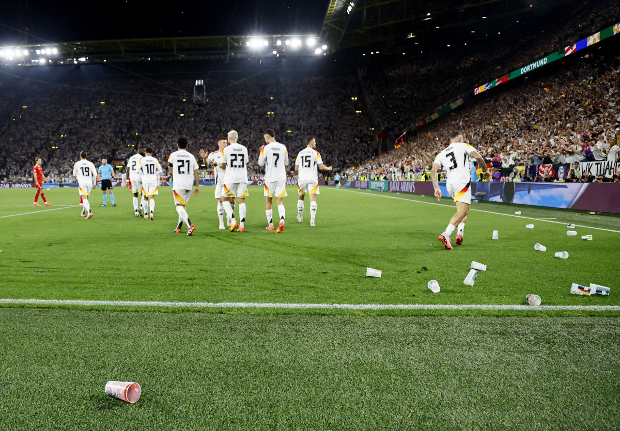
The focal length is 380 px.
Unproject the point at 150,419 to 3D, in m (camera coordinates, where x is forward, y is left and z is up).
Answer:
(1.81, 0.76, -0.98)

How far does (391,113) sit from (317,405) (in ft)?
157

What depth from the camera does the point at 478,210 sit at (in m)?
13.5

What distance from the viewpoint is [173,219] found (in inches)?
436

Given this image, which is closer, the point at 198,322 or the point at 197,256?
the point at 198,322

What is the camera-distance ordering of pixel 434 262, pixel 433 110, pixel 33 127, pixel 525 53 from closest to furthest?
pixel 434 262
pixel 525 53
pixel 433 110
pixel 33 127

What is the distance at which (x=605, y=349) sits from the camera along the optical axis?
8.38ft

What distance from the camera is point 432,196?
22688 millimetres

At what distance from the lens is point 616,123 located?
1695 centimetres

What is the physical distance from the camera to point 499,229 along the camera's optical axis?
872cm

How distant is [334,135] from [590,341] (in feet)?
158

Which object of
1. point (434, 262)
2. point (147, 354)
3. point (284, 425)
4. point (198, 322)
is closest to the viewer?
point (284, 425)

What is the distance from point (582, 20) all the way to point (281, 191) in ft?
99.2

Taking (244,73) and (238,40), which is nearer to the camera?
(238,40)

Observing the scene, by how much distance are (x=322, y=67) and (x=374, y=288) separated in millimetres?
53493

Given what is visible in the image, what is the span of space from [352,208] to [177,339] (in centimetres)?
1215

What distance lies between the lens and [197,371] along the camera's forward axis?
2.25 metres

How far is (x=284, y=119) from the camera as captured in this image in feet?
168

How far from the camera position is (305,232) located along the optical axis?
27.1 feet

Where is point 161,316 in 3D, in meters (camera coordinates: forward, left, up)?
(3.18, 1.26, -0.85)

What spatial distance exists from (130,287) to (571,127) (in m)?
22.5

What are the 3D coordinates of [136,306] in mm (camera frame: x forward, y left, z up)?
(3422, 1574, -823)

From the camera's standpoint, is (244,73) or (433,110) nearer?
(433,110)
